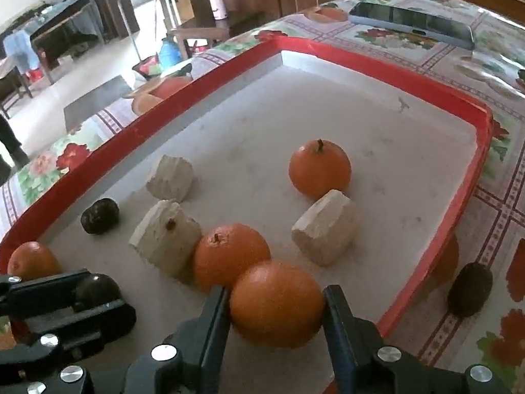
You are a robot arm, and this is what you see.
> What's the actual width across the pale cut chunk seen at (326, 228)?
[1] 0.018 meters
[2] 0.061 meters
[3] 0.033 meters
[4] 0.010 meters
3
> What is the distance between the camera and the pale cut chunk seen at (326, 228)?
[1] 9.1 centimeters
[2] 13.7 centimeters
2
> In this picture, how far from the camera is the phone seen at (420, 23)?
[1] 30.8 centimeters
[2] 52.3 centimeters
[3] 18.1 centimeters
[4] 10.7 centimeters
1
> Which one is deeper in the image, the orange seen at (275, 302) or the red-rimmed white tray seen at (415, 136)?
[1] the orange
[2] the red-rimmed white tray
2
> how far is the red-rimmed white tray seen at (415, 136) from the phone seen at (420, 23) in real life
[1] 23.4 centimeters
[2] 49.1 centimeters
1
